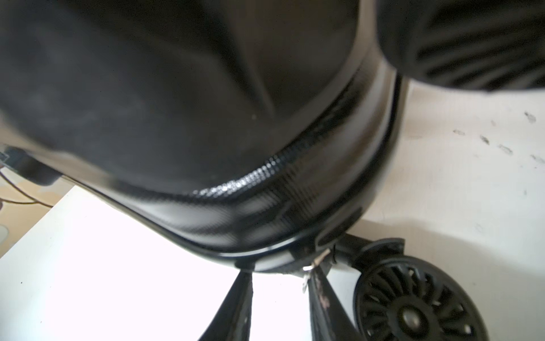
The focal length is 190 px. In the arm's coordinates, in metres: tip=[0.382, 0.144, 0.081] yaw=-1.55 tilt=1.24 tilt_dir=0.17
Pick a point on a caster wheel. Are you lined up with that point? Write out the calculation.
Caster wheel: pixel (411, 303)
Where the gripper would land if it went straight down: (274, 277)
Error right in the picture ≈ 0.062 m
Error up in the picture ≈ -0.006 m
Picture right, in the arm's axes = (cos(yaw), sin(yaw)) = (cos(-1.55), sin(-1.55)) = (0.021, -1.000)
Picture up, in the arm's axes = (-sin(yaw), cos(yaw)) = (1.000, 0.021)
Move = error right × picture right + error up × picture up = 0.062 × (0.021, -1.000) + (-0.006) × (1.000, 0.021) = (-0.005, -0.062) m
Target = tip + move = (0.382, 0.144) + (-0.005, -0.062) = (0.377, 0.082) m
Distance to move = √((-0.005)² + (-0.062)²) = 0.062 m
Lined up (within 0.02 m)? 0.062 ≥ 0.02, so no
